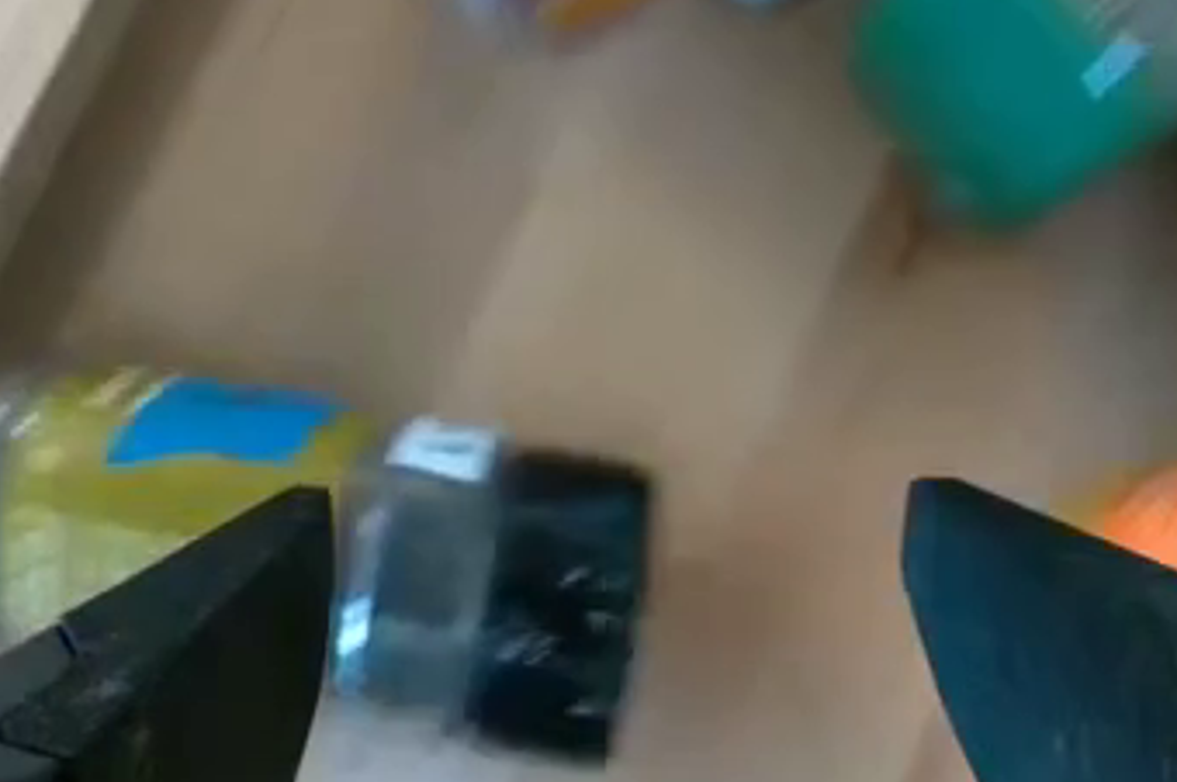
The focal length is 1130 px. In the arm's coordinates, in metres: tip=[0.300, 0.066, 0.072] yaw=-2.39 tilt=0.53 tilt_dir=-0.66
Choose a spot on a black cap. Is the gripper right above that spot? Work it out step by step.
Black cap: pixel (569, 589)
Where the gripper would land: (607, 533)
Offset right in the picture ≈ -0.004 m
Offset up in the picture ≈ -0.007 m
Picture right, in the arm's axes = (cos(yaw), sin(yaw)) = (cos(-2.39), sin(-2.39)) = (-0.731, -0.683)
Picture up, in the arm's axes = (-sin(yaw), cos(yaw)) = (0.683, -0.731)
Move = offset right × picture right + offset up × picture up = -0.004 × (-0.731, -0.683) + (-0.007) × (0.683, -0.731) = (-0.002, 0.008) m
New position = tip + move = (0.300, 0.066) + (-0.002, 0.008) = (0.298, 0.074) m
Length of the move = √((-0.002)² + 0.008²) = 0.008 m
Lined up (within 0.02 m)? 0.008 < 0.02, so yes
